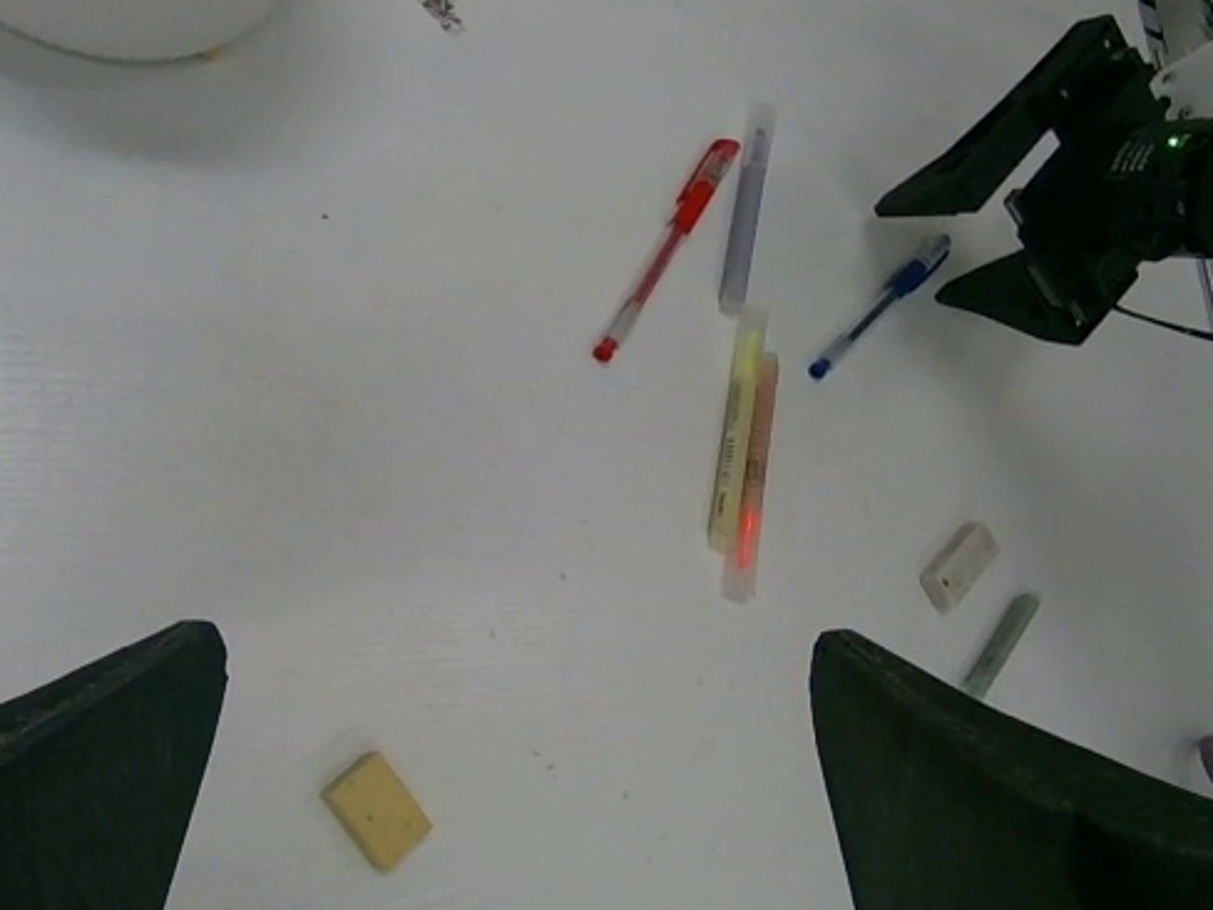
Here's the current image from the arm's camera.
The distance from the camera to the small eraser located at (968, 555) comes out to 50.1 centimetres.
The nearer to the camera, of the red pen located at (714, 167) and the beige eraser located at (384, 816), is the beige eraser.
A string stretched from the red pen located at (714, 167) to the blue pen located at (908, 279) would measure 13.5 centimetres.
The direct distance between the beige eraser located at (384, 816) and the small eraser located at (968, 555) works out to 33.7 centimetres.
